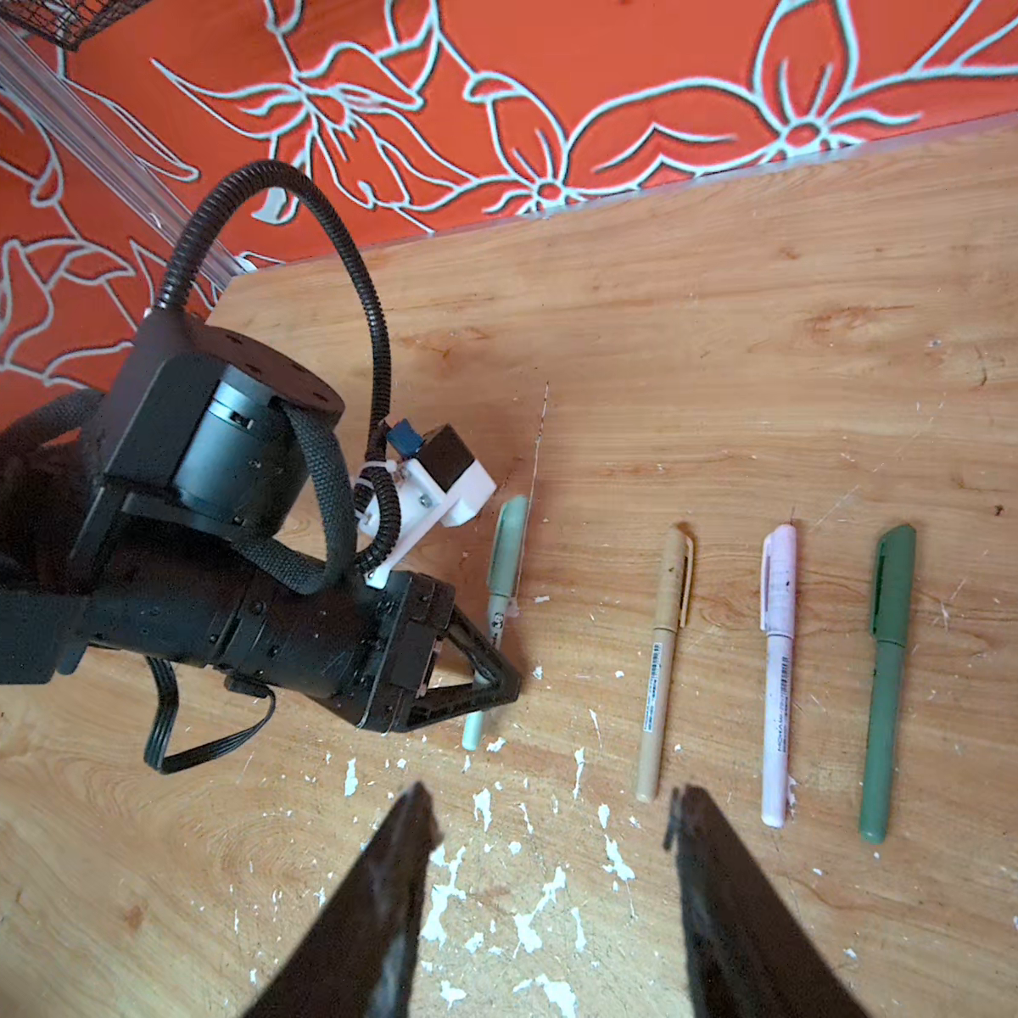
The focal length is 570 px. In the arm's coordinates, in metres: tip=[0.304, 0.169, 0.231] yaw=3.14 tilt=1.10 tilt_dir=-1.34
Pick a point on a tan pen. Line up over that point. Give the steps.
Tan pen: pixel (681, 549)
Where the gripper would land: (739, 863)
Error right in the image: about -0.004 m
Error up in the image: about 0.146 m
Image right, in the arm's axes = (cos(yaw), sin(yaw)) = (cos(3.14), sin(3.14)) = (-1.000, 0.002)
Image up, in the arm's axes = (-sin(yaw), cos(yaw)) = (-0.002, -1.000)
Move = error right * image right + error up * image up = -0.004 * (-1.000, 0.002) + 0.146 * (-0.002, -1.000) = (0.004, -0.146) m
New position = tip + move = (0.304, 0.169) + (0.004, -0.146) = (0.308, 0.023) m
Length of the move = sqrt(0.004^2 + (-0.146)^2) = 0.146 m
Already lined up (within 0.02 m)? 0.146 >= 0.02, so no
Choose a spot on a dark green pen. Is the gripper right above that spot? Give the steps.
Dark green pen: pixel (896, 549)
Where the gripper would land: (739, 863)
Error right in the image: about 0.101 m
Error up in the image: about 0.124 m
Image right, in the arm's axes = (cos(yaw), sin(yaw)) = (cos(3.14), sin(3.14)) = (-1.000, 0.002)
Image up, in the arm's axes = (-sin(yaw), cos(yaw)) = (-0.002, -1.000)
Move = error right * image right + error up * image up = 0.101 * (-1.000, 0.002) + 0.124 * (-0.002, -1.000) = (-0.101, -0.124) m
New position = tip + move = (0.304, 0.169) + (-0.101, -0.124) = (0.203, 0.045) m
Length of the move = sqrt((-0.101)^2 + (-0.124)^2) = 0.160 m
Lined up (within 0.02 m)? 0.160 >= 0.02, so no
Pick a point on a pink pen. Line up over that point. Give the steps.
Pink pen: pixel (777, 591)
Where the gripper would land: (739, 863)
Error right in the image: about 0.042 m
Error up in the image: about 0.112 m
Image right, in the arm's axes = (cos(yaw), sin(yaw)) = (cos(3.14), sin(3.14)) = (-1.000, 0.002)
Image up, in the arm's axes = (-sin(yaw), cos(yaw)) = (-0.002, -1.000)
Move = error right * image right + error up * image up = 0.042 * (-1.000, 0.002) + 0.112 * (-0.002, -1.000) = (-0.042, -0.112) m
New position = tip + move = (0.304, 0.169) + (-0.042, -0.112) = (0.262, 0.057) m
Length of the move = sqrt((-0.042)^2 + (-0.112)^2) = 0.120 m
Already lined up (within 0.02 m)? 0.120 >= 0.02, so no
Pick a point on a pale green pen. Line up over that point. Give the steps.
Pale green pen: pixel (511, 517)
Where the gripper would land: (739, 863)
Error right in the image: about -0.116 m
Error up in the image: about 0.194 m
Image right, in the arm's axes = (cos(yaw), sin(yaw)) = (cos(3.14), sin(3.14)) = (-1.000, 0.002)
Image up, in the arm's axes = (-sin(yaw), cos(yaw)) = (-0.002, -1.000)
Move = error right * image right + error up * image up = -0.116 * (-1.000, 0.002) + 0.194 * (-0.002, -1.000) = (0.116, -0.194) m
New position = tip + move = (0.304, 0.169) + (0.116, -0.194) = (0.420, -0.025) m
Length of the move = sqrt(0.116^2 + (-0.194)^2) = 0.226 m
Already lined up (within 0.02 m)? 0.226 >= 0.02, so no
